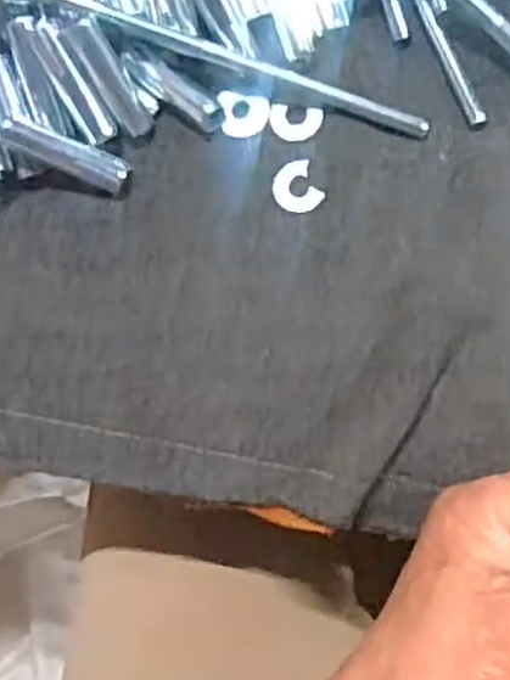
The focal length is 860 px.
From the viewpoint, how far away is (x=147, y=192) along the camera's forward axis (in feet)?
0.995

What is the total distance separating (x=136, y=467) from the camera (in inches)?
11.43

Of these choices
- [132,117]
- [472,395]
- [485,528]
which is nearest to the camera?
[485,528]

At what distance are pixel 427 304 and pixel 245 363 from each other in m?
0.062

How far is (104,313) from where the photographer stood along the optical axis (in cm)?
29.9

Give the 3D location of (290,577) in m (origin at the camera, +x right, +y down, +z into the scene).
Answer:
(0.015, 0.098, 0.359)

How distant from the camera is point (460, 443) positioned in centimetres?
27.5

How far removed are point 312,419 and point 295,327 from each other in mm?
31

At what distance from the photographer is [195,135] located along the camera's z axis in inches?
11.98

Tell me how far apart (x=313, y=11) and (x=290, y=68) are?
21mm

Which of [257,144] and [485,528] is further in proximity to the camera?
[257,144]

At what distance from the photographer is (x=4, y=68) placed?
30.0 centimetres

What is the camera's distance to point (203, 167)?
303mm

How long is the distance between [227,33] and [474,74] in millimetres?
86

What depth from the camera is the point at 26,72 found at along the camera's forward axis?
301mm

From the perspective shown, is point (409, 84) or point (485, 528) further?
point (409, 84)

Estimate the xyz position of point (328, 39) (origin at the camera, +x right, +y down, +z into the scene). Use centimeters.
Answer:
(2.5, -10.4, 29.4)

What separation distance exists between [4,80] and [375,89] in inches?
5.08

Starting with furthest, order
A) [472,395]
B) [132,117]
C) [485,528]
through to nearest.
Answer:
[132,117] → [472,395] → [485,528]

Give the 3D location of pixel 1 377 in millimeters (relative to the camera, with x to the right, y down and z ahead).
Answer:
(-88, 13, 303)

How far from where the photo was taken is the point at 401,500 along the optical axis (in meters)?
0.280
